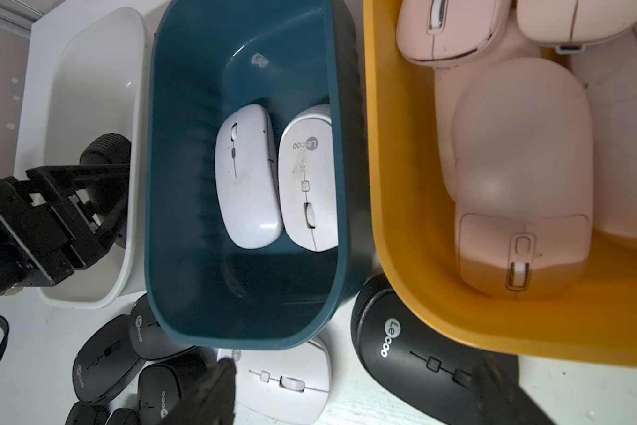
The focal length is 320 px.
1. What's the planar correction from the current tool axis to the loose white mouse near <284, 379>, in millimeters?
The alignment correction needed for the loose white mouse near <284, 379> in gripper coordinates is 49 millimeters left and 109 millimeters down.
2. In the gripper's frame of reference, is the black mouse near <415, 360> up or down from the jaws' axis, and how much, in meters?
The up/down offset of the black mouse near <415, 360> from the tool axis, in the tool frame, is 0.063 meters down.
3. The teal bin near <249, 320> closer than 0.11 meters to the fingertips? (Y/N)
N
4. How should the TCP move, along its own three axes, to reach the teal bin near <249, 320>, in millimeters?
The TCP reaches the teal bin near <249, 320> after a tool-frame translation of 72 millimeters left, 77 millimeters down and 91 millimeters forward.
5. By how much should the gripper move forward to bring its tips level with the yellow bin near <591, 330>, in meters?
That'd be 0.026 meters.
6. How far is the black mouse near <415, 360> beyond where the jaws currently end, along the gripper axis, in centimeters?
5.3 centimeters ahead.
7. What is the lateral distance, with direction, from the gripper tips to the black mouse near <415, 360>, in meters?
0.032 meters right.
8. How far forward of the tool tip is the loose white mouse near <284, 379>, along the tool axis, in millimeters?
The loose white mouse near <284, 379> is 74 millimeters ahead.
